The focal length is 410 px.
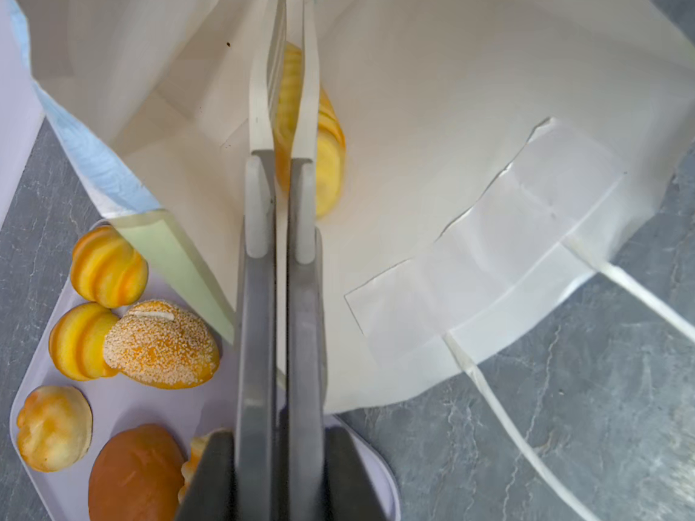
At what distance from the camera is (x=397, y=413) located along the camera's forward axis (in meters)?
0.29

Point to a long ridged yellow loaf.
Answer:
(330,161)

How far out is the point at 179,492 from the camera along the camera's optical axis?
308 millimetres

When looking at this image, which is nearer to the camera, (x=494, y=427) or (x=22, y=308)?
(x=494, y=427)

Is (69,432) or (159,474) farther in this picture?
(69,432)

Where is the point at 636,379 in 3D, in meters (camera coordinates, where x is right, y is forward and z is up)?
(0.148, 0.256, -0.057)

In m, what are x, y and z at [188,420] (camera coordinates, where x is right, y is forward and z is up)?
(-0.140, 0.349, -0.130)

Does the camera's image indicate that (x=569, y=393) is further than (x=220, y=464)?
Yes

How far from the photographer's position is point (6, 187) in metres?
0.49

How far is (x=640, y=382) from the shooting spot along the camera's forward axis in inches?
10.07

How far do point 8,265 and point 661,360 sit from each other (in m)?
0.65

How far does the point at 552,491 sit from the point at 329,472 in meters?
0.23

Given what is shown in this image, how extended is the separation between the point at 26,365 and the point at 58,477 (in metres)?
0.13

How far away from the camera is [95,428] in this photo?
38.8 centimetres

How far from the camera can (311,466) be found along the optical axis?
8.0cm

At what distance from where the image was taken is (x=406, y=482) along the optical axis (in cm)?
29.0

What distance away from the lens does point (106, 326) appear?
14.23 inches

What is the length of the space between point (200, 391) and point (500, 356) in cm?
23.4
